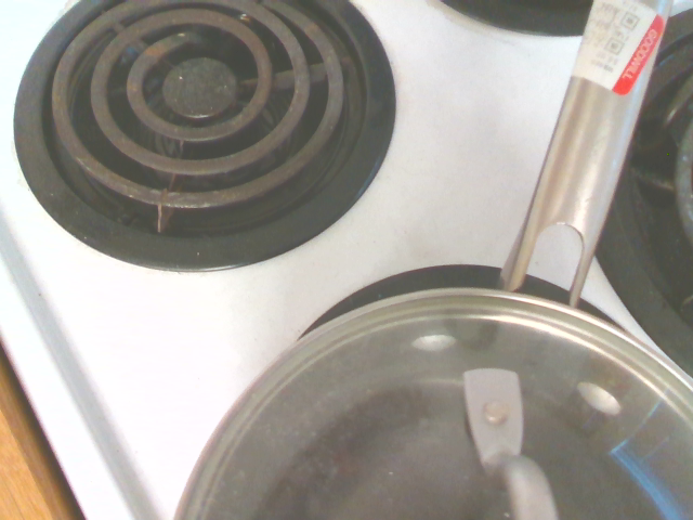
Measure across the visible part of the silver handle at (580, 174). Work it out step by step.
True span ≈ 2.4 cm
Opposite edges: (545, 163), (616, 186)
Span in pixels = √((616 - 545)² + (186 - 163)²) = 75 px
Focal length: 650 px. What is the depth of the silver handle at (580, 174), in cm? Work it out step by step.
Depth = focal length · true span / span in pixels = 650 · 2.4 / 75 = 20.8 cm
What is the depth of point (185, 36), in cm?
34.0
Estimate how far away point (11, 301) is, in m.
0.283
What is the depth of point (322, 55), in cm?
33.6
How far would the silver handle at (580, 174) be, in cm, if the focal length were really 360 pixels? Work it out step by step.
Depth = focal length · true span / span in pixels = 360 · 2.4 / 75 = 11.5 cm
